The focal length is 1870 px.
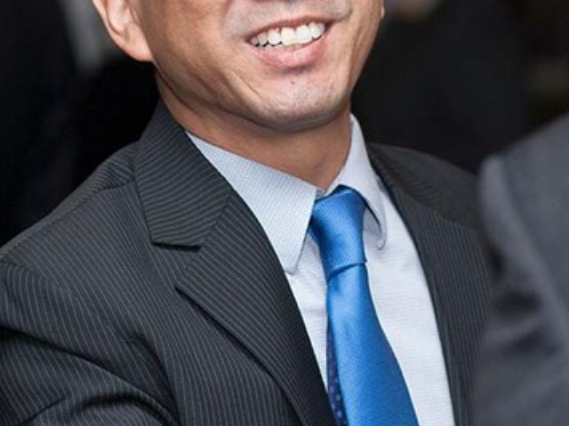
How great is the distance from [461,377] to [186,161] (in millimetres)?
358

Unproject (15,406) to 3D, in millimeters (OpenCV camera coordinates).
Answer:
(-255, 184, 1771)

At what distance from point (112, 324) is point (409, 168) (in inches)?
19.8

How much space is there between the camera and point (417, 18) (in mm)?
4055

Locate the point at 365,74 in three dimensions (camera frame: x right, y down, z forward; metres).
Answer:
(0.17, -0.29, 3.93)

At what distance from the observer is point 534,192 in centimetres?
117

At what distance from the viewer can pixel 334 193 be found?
1.93 m

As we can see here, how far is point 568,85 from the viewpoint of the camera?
27.0 ft

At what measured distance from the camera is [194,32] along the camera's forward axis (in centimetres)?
193

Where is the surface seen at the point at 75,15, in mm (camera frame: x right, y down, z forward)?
(-789, -750, 7049)

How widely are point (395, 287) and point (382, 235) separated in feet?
0.20

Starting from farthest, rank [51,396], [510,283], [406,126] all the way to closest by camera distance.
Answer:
[406,126] → [51,396] → [510,283]

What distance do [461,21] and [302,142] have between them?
2.08 meters

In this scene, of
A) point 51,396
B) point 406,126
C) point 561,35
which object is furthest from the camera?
point 561,35

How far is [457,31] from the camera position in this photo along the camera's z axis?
12.9ft

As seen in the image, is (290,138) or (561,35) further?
(561,35)

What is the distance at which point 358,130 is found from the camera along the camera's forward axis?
2.03 metres

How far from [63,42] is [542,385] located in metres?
2.48

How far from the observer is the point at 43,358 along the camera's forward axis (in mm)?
1768

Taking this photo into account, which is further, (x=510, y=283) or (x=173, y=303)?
(x=173, y=303)

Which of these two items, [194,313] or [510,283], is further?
[194,313]

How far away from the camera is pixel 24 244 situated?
6.02 feet

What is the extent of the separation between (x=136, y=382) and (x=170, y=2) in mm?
429
